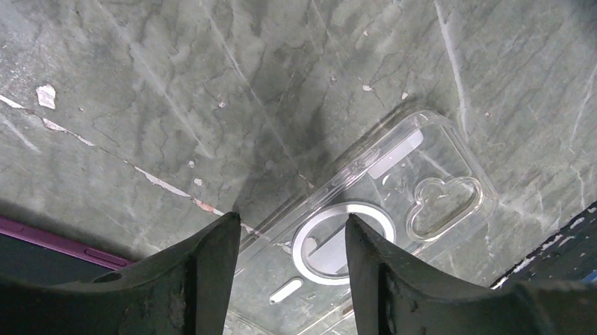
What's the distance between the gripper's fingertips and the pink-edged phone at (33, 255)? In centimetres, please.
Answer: 10.9
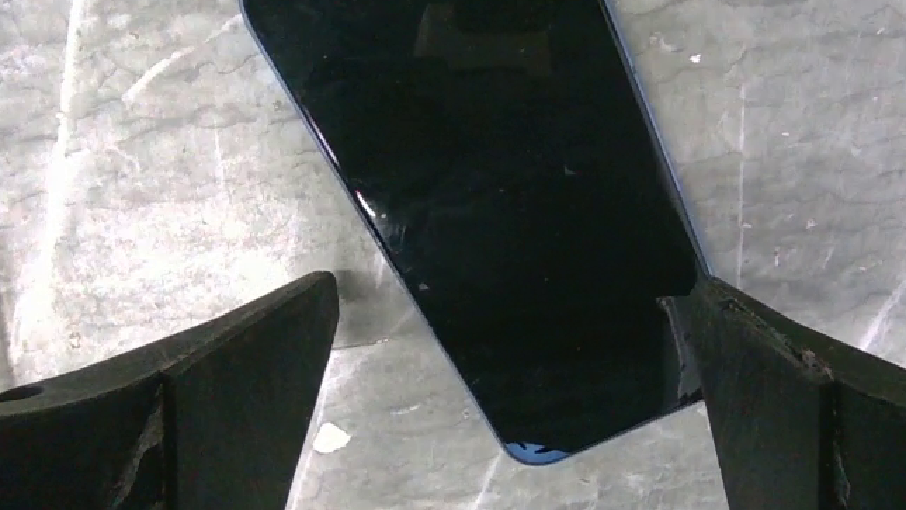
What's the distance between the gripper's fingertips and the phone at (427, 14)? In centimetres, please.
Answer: 6.7
